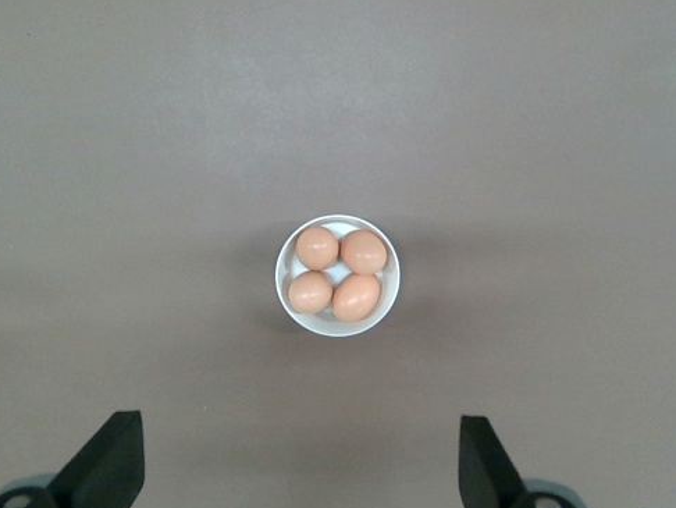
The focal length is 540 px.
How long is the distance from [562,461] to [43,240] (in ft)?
2.00

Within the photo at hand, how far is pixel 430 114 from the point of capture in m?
0.54

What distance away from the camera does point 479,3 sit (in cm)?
51.8

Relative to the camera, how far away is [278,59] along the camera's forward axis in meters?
0.52

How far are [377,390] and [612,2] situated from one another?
0.47m

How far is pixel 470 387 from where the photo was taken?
23.27 inches

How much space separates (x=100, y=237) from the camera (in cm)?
55.1

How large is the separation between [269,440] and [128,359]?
0.17m

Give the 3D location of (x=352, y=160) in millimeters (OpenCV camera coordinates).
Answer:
(15, -95, 543)

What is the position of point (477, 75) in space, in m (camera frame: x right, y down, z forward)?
(0.140, -0.179, 0.531)

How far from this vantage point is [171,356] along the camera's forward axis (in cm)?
57.5

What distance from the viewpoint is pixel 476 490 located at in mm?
131

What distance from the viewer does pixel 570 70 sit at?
1.744 ft

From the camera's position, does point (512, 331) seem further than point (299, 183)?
Yes

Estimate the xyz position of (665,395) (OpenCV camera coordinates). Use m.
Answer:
(0.365, 0.158, 0.599)

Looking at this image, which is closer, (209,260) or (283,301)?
(283,301)

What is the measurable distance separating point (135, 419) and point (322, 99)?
433mm

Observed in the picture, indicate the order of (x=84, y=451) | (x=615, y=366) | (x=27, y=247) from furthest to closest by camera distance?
(x=615, y=366), (x=27, y=247), (x=84, y=451)

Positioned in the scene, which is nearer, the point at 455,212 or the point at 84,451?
the point at 84,451

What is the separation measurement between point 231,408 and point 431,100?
38.6 centimetres

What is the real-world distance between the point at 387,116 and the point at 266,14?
0.506 feet

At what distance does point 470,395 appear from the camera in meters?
0.59

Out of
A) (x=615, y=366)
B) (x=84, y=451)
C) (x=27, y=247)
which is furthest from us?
(x=615, y=366)
